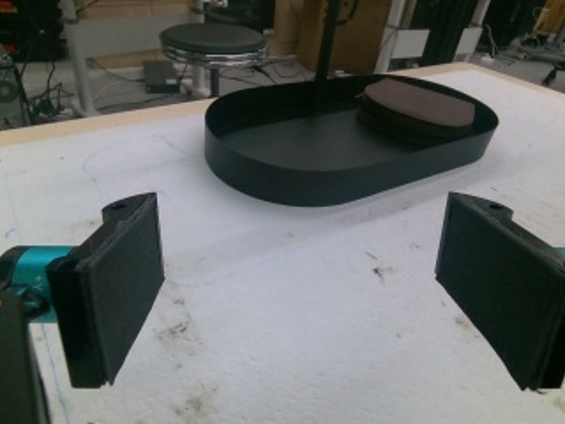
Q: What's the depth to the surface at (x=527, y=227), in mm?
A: roughly 285 millimeters
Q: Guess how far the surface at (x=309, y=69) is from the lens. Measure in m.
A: roughly 2.761 meters
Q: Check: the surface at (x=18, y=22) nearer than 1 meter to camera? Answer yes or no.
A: no
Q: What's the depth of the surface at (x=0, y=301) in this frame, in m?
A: roughly 0.062 meters
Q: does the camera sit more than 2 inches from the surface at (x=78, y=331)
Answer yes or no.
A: yes
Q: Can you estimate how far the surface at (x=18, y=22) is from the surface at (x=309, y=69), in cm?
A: roughly 179.9 centimeters
